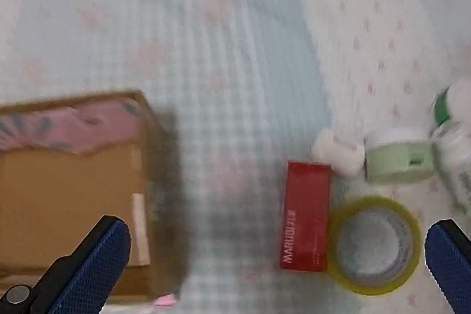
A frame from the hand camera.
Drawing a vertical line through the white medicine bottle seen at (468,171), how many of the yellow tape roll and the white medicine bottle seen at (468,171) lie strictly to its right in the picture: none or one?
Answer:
None.
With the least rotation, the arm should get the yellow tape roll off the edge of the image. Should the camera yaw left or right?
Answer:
Left.
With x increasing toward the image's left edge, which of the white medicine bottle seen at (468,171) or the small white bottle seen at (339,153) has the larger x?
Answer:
The small white bottle.
